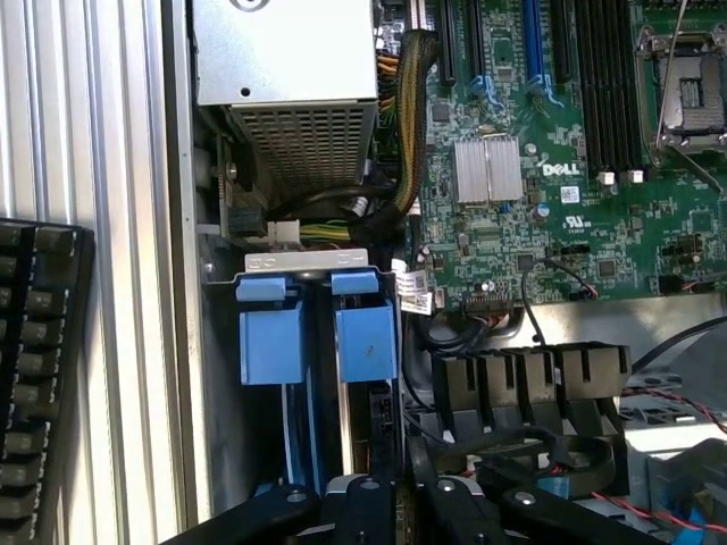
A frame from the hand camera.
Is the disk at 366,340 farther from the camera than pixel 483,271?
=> No.
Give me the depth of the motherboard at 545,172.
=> 12.0 in.
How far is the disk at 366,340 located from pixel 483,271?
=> Roughly 6.4 in.
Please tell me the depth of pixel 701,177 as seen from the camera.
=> Looks like 10.7 in.
